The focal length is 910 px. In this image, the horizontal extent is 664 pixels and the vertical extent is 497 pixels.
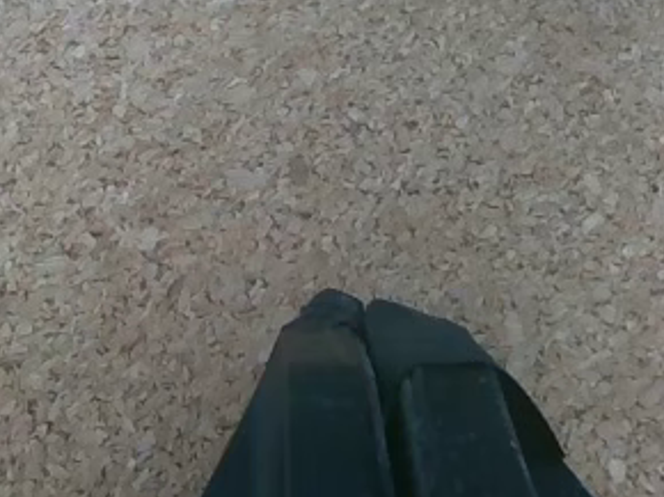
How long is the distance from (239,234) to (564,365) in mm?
43

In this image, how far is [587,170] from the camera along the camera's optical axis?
0.12 metres

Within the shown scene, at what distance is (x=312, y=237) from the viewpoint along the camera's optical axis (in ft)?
0.38

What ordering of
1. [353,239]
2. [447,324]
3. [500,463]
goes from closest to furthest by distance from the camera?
1. [500,463]
2. [447,324]
3. [353,239]

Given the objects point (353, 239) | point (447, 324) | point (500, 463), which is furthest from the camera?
point (353, 239)

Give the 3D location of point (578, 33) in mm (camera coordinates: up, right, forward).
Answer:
(31, 35, 132)

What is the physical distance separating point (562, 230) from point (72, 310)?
0.06m

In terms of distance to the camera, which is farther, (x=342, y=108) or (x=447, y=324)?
(x=342, y=108)

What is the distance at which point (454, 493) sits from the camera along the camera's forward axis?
2.53 inches

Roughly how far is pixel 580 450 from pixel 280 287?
0.04 metres

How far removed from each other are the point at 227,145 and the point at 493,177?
0.116ft

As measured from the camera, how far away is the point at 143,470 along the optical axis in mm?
101

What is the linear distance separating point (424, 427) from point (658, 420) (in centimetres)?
4.6

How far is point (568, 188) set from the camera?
119mm

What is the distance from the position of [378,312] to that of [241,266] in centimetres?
2.3

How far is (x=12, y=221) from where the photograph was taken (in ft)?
0.38

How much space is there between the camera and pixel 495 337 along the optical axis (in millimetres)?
110

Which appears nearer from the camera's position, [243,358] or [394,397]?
[394,397]

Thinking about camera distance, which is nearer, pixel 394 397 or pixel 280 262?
pixel 394 397

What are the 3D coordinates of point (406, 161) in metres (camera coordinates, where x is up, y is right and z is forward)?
(0.011, 0.010, 0.121)

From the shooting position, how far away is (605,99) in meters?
0.13

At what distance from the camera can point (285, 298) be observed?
0.11 meters

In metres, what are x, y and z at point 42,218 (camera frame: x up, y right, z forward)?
(0.004, -0.038, 0.117)
